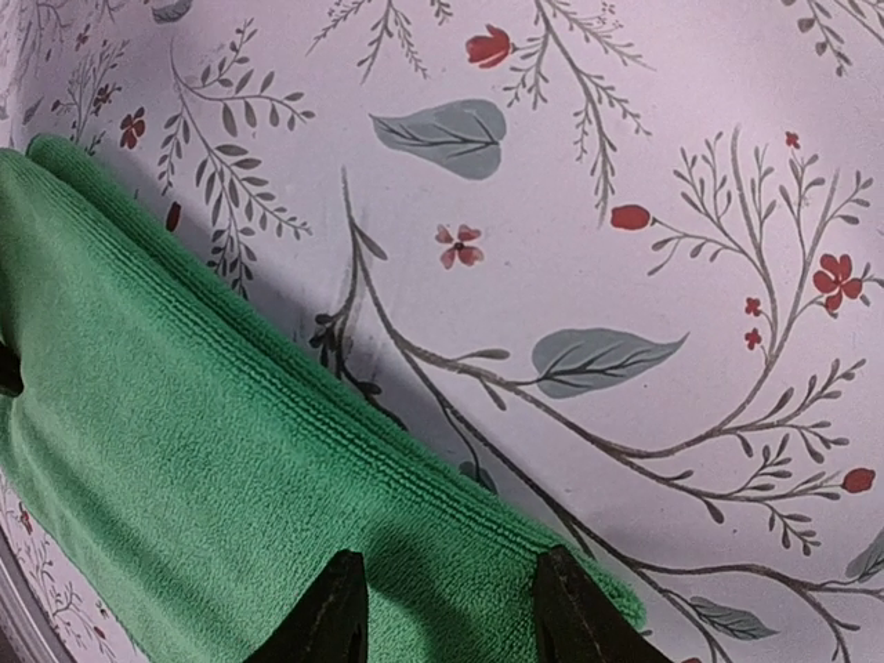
Before approaching the green towel located at <185, 452>, how far must I move horizontally and vertically to be lined up?

3 inches to the left and 0 inches up

How far should the end effector advance along its axis to be level with the green towel located at <185, 452>?

About 1 inch

